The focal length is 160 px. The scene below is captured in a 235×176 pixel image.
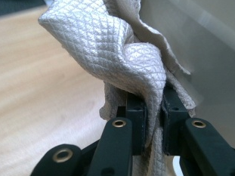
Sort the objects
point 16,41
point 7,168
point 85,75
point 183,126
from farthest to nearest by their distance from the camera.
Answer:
point 16,41, point 85,75, point 7,168, point 183,126

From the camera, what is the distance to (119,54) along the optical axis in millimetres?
75

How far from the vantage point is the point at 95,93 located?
0.773 ft

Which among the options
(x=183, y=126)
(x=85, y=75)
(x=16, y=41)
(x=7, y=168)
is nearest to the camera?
(x=183, y=126)

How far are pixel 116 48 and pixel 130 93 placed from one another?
0.03 meters

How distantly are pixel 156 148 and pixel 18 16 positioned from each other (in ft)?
1.17

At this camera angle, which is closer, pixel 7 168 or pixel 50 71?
pixel 7 168

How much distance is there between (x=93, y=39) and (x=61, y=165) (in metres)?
0.05

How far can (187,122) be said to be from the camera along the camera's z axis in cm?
6.8

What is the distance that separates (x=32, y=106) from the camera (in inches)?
8.89

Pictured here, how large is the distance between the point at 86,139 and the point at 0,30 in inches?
9.75

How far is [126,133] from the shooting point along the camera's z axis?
65mm

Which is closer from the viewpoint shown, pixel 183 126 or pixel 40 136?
pixel 183 126

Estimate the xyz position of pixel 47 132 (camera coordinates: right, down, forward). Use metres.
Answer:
(-0.085, 0.054, 0.208)

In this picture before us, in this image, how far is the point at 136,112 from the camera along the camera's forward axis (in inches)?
3.01

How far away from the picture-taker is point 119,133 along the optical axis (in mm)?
65

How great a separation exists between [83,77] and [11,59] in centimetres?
11.6

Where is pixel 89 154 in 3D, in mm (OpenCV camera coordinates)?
(-11, 27, 67)

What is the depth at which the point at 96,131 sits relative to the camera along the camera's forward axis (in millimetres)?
209

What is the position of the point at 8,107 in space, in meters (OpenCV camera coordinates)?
(-0.140, 0.025, 0.225)

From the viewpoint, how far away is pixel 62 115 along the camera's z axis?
8.61 inches

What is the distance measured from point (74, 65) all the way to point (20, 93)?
0.08 metres
